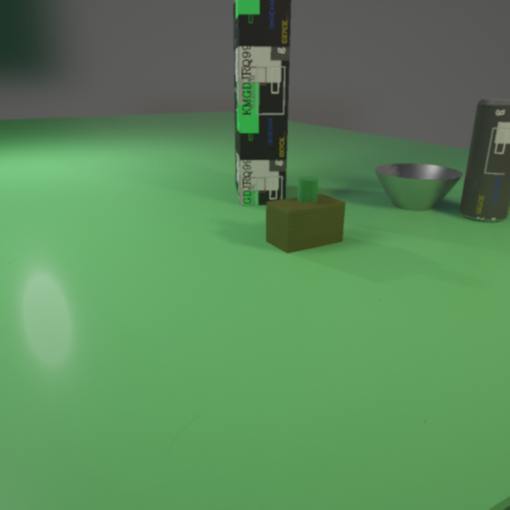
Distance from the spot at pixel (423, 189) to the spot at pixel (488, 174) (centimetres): 7
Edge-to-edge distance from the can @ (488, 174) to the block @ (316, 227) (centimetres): 18
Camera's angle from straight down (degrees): 69
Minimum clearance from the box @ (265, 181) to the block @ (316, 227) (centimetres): 11
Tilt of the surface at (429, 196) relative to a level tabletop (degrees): 57
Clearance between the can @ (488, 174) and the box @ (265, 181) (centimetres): 21
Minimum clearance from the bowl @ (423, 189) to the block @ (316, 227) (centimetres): 12
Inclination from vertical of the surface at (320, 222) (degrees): 0
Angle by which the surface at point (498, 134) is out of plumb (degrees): 0
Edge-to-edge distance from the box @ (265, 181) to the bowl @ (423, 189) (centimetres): 11
